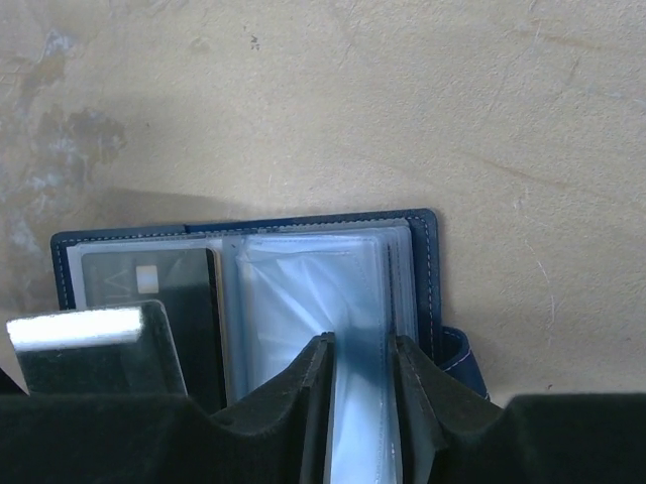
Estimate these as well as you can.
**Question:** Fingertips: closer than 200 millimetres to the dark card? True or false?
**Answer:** True

